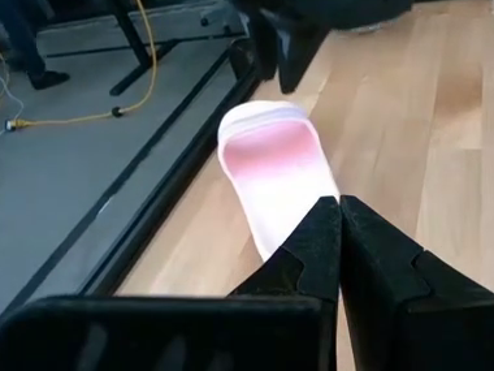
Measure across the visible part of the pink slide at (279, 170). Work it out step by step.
Real span ~ 9.4 cm
Edges: (236, 189), (323, 152)
Apparent span = sqrt((323 - 236)**2 + (189 - 152)**2) = 95 px
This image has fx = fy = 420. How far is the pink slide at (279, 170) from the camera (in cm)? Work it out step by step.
Depth = focal length * real span / apparent span = 420 * 9.4 / 95 = 41.6 cm
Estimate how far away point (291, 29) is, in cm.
29.2
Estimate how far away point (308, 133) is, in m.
0.41
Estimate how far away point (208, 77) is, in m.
2.75
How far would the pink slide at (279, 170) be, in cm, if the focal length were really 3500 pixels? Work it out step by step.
Depth = focal length * real span / apparent span = 3500 * 9.4 / 95 = 346.3 cm
